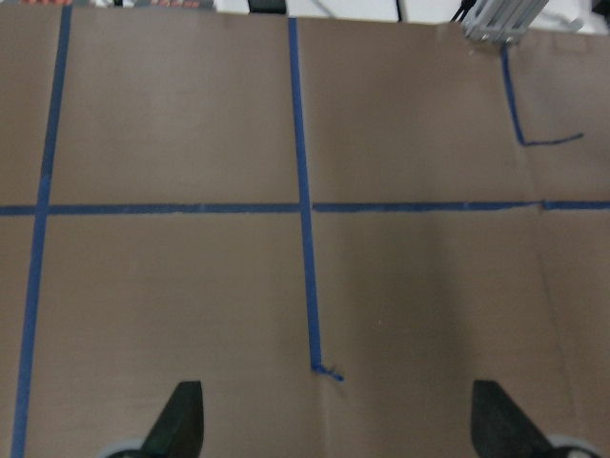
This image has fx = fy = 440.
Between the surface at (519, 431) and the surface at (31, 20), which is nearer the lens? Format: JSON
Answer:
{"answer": "surface at (519, 431)"}
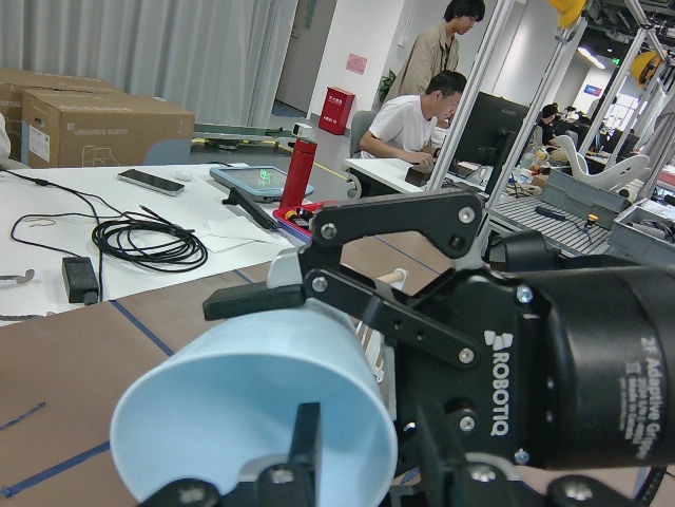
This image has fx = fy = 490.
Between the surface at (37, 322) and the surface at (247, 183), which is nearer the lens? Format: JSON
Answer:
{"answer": "surface at (37, 322)"}
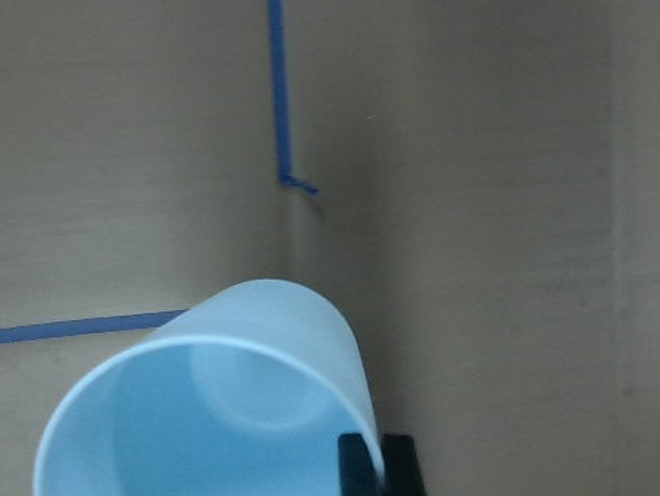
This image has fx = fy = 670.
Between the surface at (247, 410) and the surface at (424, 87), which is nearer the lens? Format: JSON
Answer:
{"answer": "surface at (247, 410)"}
